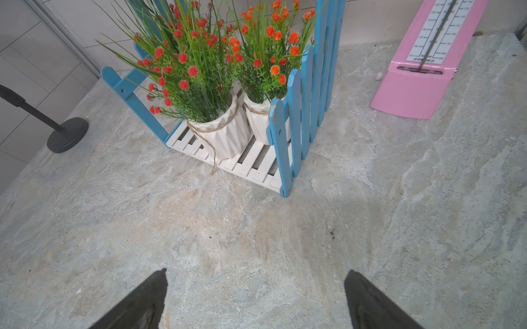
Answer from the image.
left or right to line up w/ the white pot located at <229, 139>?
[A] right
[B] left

B

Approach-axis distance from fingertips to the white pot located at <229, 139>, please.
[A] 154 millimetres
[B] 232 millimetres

B

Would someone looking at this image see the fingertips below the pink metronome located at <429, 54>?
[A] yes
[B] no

A

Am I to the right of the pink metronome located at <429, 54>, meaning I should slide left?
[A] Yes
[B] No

B

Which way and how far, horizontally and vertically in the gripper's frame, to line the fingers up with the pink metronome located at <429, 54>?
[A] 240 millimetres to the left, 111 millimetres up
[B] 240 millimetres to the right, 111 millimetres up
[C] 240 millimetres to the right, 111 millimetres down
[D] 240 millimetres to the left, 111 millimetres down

B

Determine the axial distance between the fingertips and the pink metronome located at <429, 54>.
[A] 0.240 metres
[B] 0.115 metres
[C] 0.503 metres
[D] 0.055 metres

A

